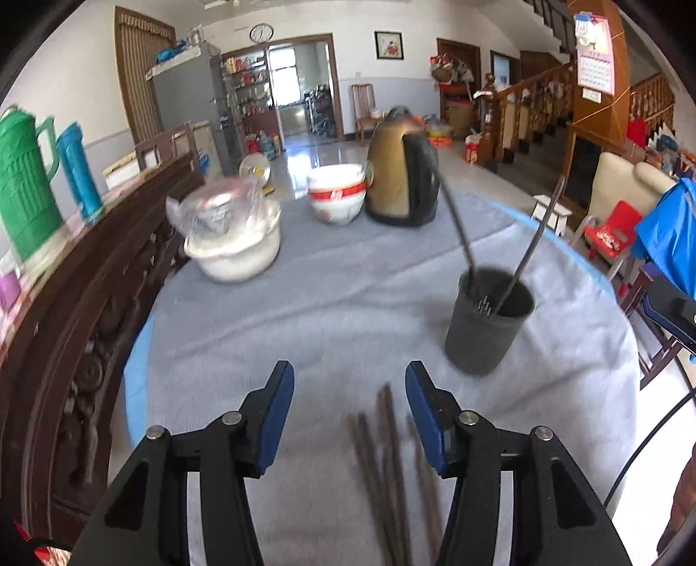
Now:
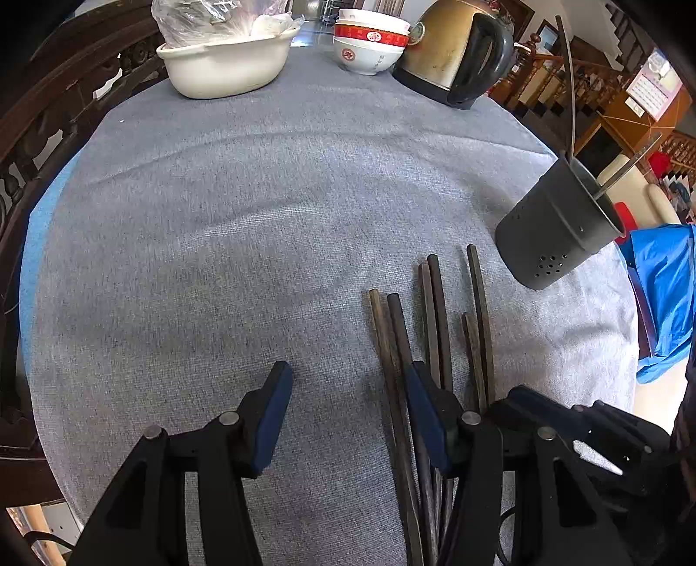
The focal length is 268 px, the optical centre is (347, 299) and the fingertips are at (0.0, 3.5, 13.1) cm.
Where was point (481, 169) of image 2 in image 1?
[437, 287]
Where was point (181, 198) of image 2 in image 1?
[238, 370]
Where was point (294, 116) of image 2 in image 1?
[294, 295]
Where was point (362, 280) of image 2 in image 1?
[345, 409]
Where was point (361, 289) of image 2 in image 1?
[345, 414]
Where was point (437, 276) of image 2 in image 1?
[392, 396]
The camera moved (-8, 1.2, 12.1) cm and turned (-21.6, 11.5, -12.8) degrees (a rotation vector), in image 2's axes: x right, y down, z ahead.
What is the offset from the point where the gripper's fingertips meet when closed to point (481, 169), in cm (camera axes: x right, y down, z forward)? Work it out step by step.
Same point in image 1: (437, 287)
Lens distortion: too large to triangulate
Estimated depth ≈ 25.2 cm
Right of the camera ≈ 15.3 cm
Down from the camera ≈ -14.9 cm
From the fingertips = (right, down, depth) - fingertips = (15.3, -14.9, 25.2) - (0.0, 3.5, 13.1) = (15.3, -18.4, 12.1) cm
Is that point where the fingertips would close? no
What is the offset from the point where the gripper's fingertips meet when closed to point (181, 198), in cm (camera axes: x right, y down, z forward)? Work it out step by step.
Same point in image 1: (238, 370)
Lens distortion: too large to triangulate
Estimated depth ≈ 15.8 cm
Right of the camera ≈ -12.1 cm
Down from the camera ≈ -7.4 cm
From the fingertips = (right, down, depth) - fingertips = (-12.1, -7.4, 15.8) - (0.0, 3.5, 13.1) = (-12.1, -10.9, 2.7) cm
Is that point where the fingertips would close? no
